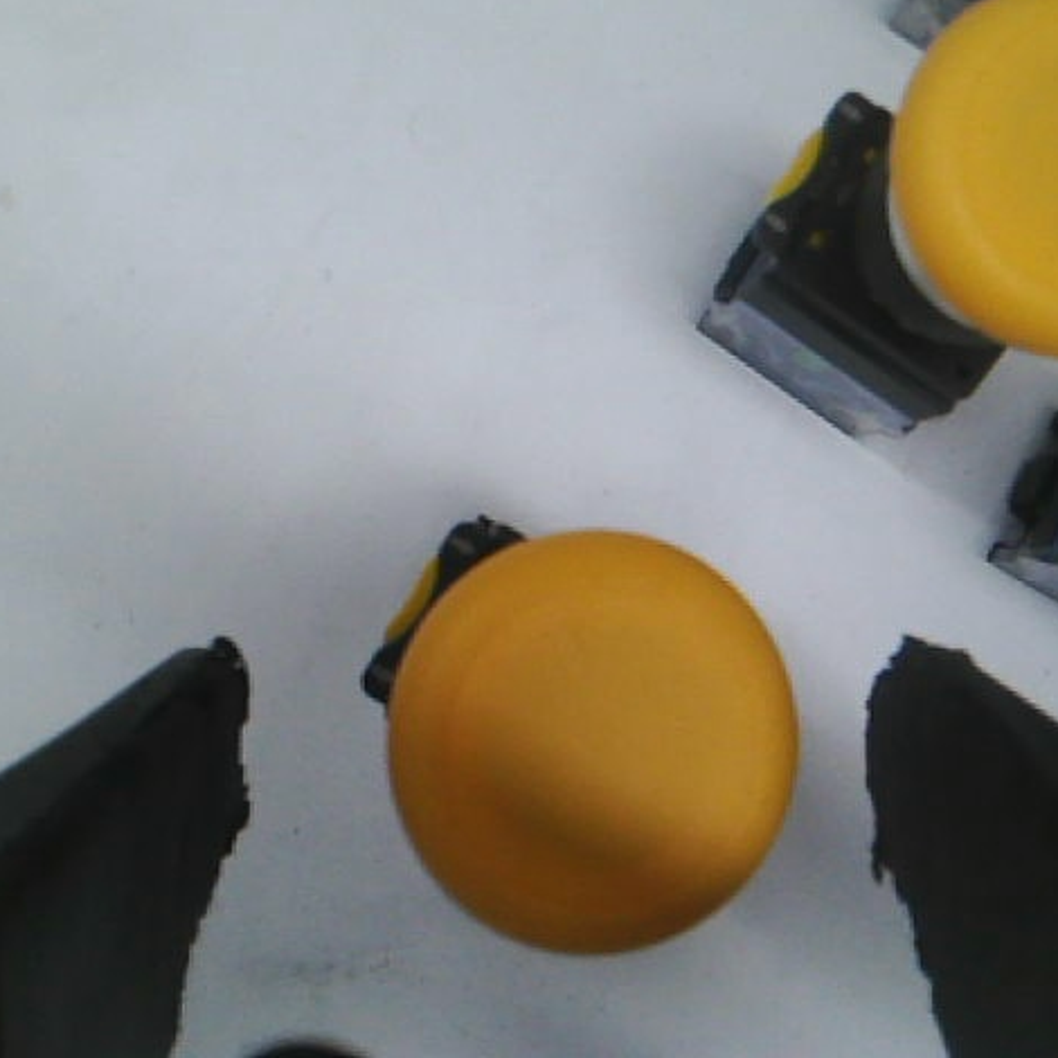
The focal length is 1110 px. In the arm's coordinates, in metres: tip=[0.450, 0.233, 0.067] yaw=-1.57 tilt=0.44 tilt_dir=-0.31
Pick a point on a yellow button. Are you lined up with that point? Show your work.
Yellow button: pixel (595, 721)
Going straight down, the gripper lands at: (565, 787)
Error right in the image ≈ -0.001 m
Error up in the image ≈ 0.009 m
Image right, in the arm's axes = (cos(yaw), sin(yaw)) = (cos(-1.57), sin(-1.57)) = (0.001, -1.000)
Image up, in the arm's axes = (-sin(yaw), cos(yaw)) = (1.000, 0.001)
Move = error right · image right + error up · image up = -0.001 · (0.001, -1.000) + 0.009 · (1.000, 0.001) = (0.009, 0.001) m
New position = tip + move = (0.450, 0.233) + (0.009, 0.001) = (0.459, 0.234) m
Length of the move = √(0.009² + 0.001²) = 0.009 m
Lined up (within 0.02 m)? 0.009 < 0.02, so yes
